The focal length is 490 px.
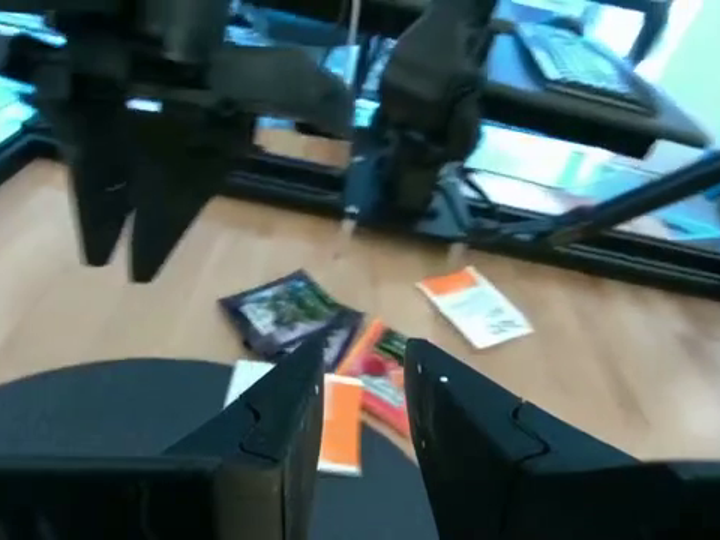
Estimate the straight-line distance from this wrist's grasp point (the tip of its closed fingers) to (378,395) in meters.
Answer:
0.219

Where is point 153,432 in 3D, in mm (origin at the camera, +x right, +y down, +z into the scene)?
(-116, 92, 263)

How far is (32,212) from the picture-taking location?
1.261 feet

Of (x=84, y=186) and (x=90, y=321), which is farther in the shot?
(x=90, y=321)

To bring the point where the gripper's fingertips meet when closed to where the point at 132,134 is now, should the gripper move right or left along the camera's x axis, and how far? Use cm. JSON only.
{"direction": "left", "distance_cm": 10.6}

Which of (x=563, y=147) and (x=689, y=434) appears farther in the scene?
(x=563, y=147)

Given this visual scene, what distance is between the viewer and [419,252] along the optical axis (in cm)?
46.6

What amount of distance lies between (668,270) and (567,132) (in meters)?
0.327

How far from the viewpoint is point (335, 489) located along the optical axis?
0.264 meters

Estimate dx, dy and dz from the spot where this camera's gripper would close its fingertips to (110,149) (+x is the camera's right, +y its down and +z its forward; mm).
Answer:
(-115, -75, 102)

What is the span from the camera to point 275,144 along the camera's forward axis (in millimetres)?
550

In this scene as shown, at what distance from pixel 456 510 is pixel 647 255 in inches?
21.30

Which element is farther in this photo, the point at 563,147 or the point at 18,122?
the point at 563,147

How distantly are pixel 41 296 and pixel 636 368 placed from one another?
1.511 ft

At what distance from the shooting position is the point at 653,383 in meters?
0.402

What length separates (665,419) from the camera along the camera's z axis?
0.374m

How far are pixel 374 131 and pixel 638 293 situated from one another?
333mm

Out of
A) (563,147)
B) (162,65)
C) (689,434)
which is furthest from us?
(563,147)

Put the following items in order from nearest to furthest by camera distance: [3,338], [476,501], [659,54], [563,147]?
[476,501]
[3,338]
[563,147]
[659,54]

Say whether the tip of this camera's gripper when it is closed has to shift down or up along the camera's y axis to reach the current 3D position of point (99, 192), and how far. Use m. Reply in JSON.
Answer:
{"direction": "up", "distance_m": 0.055}

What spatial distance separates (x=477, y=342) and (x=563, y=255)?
16.9 centimetres

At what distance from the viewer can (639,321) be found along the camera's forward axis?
1.518 feet

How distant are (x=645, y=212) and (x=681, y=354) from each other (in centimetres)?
12.9

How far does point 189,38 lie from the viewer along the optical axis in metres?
0.175

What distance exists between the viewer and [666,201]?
17.74 inches

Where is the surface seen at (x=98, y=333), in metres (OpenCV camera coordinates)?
(-0.174, 0.042, 0.308)

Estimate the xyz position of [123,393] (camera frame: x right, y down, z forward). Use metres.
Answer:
(-0.141, 0.074, 0.278)
